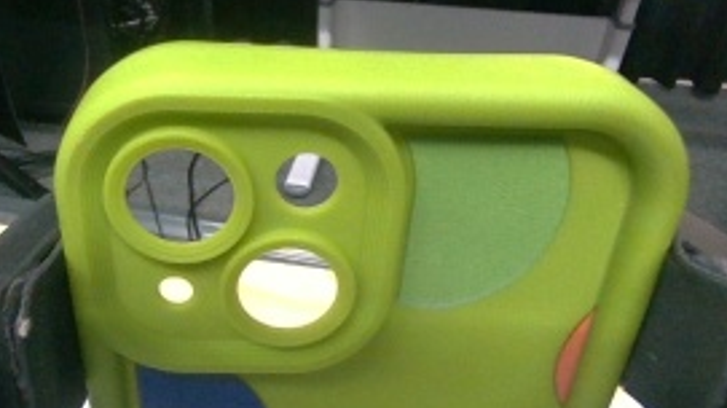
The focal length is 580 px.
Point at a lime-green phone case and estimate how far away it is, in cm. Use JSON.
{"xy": [363, 288], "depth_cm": 7.4}
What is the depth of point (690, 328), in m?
0.073
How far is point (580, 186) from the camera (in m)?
0.072
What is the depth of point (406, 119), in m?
0.067
